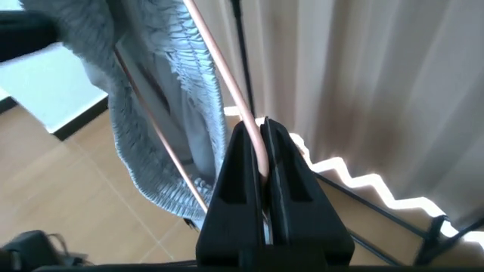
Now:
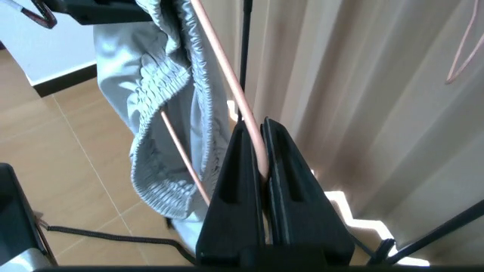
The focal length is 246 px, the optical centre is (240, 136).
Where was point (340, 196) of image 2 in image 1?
[375, 178]
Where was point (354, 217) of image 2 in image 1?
[396, 198]
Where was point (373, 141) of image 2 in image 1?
[401, 119]
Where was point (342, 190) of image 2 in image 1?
[376, 172]
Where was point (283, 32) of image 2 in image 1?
[280, 27]
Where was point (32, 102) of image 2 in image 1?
[55, 148]
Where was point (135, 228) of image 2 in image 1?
[176, 252]
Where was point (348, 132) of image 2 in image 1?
[371, 114]
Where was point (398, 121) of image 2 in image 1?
[426, 93]
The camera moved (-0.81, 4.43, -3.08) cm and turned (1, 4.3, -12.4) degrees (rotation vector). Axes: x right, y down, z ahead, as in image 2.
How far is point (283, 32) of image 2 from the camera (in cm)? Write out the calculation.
Same point in image 1: (280, 27)
Lens distortion: small
Without the rotation = (280, 27) rotated by (-1, -4.3, 12.4) degrees = (283, 42)
Disparity in y = 42 − 32 = 10 px
Pixels from centre = 42 − 136 = -94 px
Depth = (focal length × move down − pixels from centre × move ahead) ÷ disparity = (246 × 4.43 − (-94) × (-3.08)) ÷ 10 = (1089.78 − 289.52) ÷ 10 = 800.26 ÷ 10 = 80.0 cm
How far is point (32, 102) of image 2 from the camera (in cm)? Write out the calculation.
Same point in image 1: (55, 148)
Lens distortion: small
Without the rotation = (55, 148) rotated by (-1, -4.3, 12.4) degrees = (26, 109)
Disparity in y = 109 − 102 = 7 px, too small to triangulate
Depth by eye ≈ 147.5 cm
